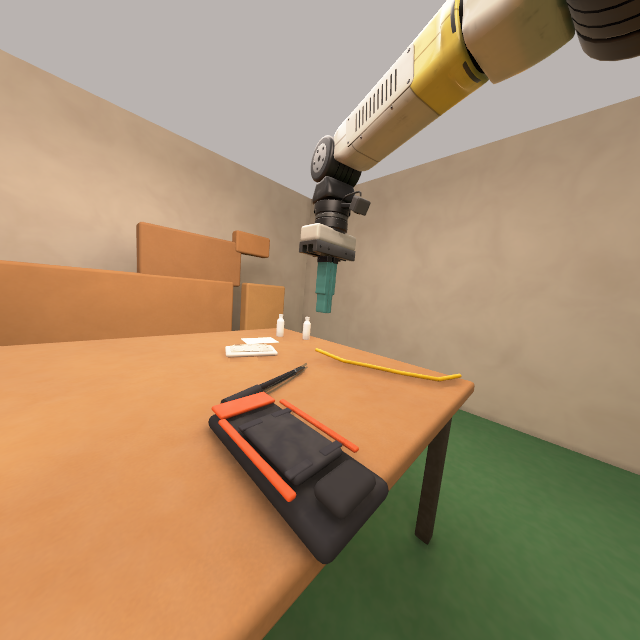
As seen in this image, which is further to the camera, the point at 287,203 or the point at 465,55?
the point at 287,203

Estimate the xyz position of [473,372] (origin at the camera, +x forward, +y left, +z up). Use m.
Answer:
(2.161, -1.446, -0.495)

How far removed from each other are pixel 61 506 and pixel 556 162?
2.958 meters

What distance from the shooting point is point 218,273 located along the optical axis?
2249 mm

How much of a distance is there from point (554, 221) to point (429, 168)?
1.219m

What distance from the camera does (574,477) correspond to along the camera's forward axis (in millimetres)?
1450

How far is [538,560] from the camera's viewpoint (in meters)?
0.952

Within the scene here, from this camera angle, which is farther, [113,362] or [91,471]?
[113,362]

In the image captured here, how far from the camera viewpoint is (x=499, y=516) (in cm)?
113.6

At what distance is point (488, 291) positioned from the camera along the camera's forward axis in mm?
2063

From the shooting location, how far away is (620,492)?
1.359 meters

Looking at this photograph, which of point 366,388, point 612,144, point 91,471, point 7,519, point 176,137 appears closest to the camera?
point 7,519

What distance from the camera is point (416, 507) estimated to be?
1146 mm

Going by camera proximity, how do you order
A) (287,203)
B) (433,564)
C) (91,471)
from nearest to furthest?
(91,471) → (433,564) → (287,203)

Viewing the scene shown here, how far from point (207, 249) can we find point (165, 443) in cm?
207.8

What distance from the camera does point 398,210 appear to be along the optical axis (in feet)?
8.606

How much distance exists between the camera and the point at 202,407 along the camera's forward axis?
56.4 centimetres

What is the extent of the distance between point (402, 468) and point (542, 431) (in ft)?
7.317

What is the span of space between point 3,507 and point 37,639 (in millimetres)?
198

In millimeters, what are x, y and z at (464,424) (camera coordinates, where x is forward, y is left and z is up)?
(1974, -1243, -899)

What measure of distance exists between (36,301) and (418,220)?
3.188m

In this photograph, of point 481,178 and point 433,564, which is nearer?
point 433,564

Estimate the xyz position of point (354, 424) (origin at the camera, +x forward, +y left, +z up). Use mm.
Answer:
(547, -82, -249)
